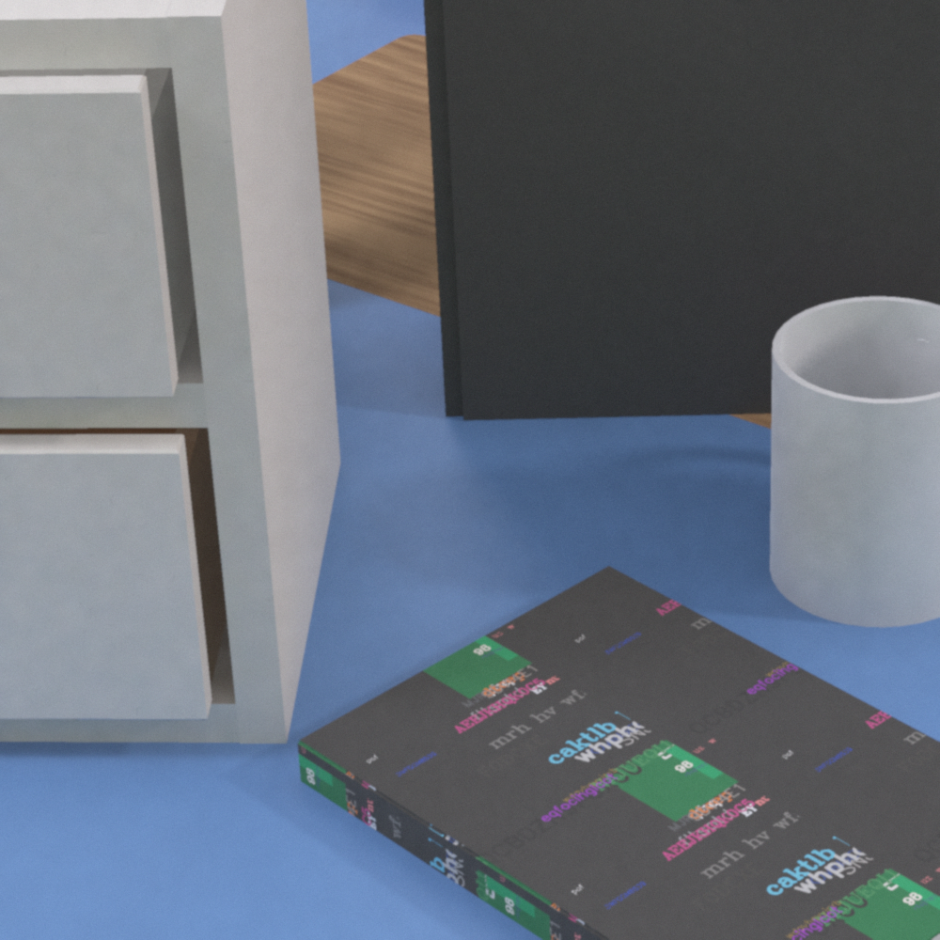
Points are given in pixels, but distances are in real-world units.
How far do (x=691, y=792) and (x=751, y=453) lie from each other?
0.255 m

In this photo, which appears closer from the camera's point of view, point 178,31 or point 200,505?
point 178,31

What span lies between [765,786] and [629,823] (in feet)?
0.166

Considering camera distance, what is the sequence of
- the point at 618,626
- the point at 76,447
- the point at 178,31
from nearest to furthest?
the point at 178,31
the point at 76,447
the point at 618,626

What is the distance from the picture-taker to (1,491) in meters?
1.046

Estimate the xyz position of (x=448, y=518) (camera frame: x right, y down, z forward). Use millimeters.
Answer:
(-9, 19, 1235)

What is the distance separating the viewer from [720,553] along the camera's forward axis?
1.205m

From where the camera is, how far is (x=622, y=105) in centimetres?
122.2

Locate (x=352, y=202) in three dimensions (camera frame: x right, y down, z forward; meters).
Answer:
(-0.057, -0.129, 1.482)

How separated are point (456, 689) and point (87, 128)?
25.6 centimetres

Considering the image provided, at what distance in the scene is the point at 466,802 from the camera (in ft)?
3.432

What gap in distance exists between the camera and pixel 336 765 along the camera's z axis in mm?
1069

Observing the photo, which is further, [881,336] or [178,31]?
[881,336]

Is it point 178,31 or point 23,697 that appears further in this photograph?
point 23,697

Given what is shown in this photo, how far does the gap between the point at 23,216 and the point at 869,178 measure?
1.290ft

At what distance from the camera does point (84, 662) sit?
3.549ft

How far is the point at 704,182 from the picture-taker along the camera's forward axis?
4.066 feet

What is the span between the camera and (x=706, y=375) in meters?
1.286

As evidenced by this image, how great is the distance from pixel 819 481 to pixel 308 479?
195 millimetres

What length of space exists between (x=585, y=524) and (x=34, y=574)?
10.08 inches

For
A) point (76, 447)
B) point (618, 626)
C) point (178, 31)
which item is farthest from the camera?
point (618, 626)

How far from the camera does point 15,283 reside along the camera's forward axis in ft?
3.293

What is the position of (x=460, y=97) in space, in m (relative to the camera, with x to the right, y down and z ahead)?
(-0.004, -0.149, 1.222)
